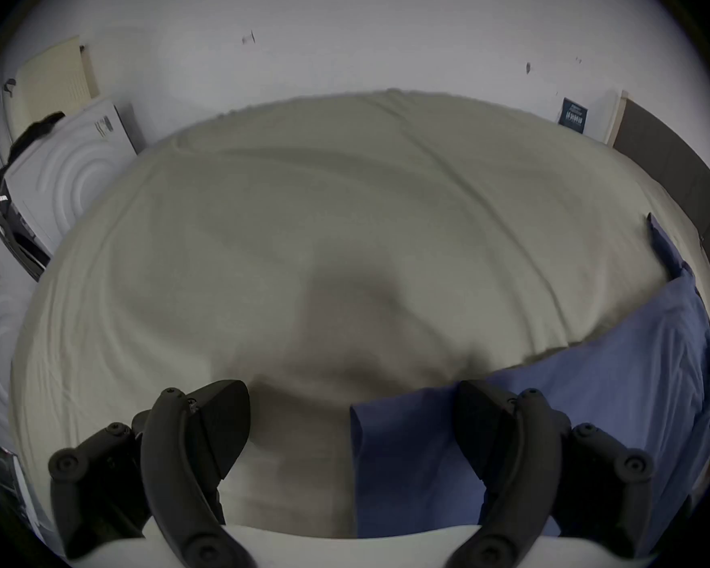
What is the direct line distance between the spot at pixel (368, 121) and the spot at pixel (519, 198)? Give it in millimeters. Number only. 230
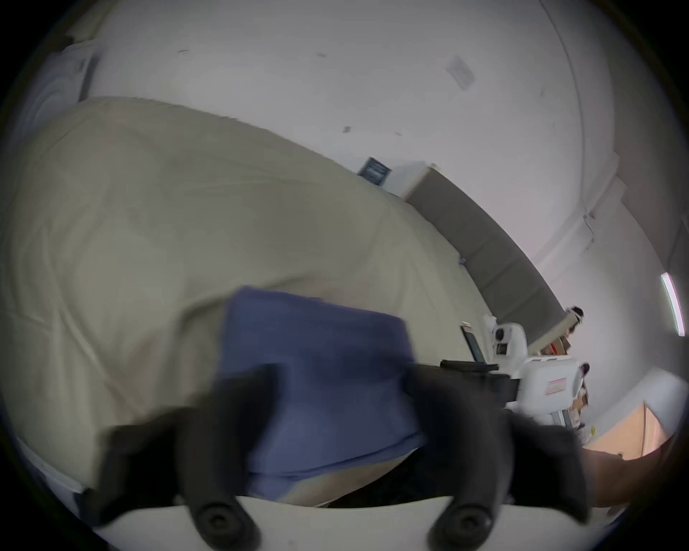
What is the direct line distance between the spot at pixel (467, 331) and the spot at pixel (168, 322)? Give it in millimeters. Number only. 669
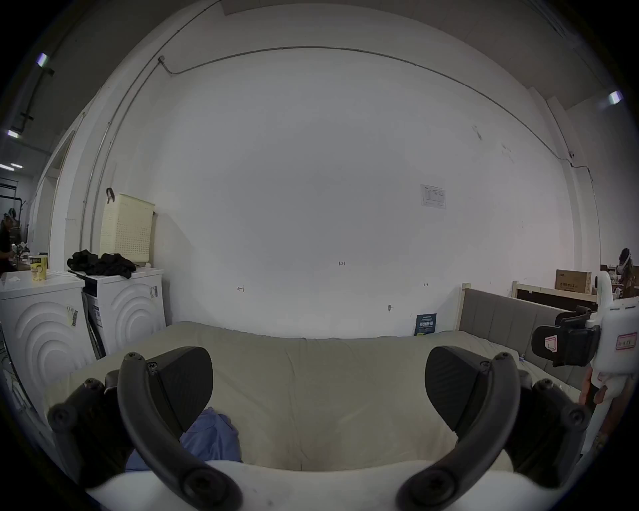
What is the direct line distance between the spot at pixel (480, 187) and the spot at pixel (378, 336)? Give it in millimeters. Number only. 1504
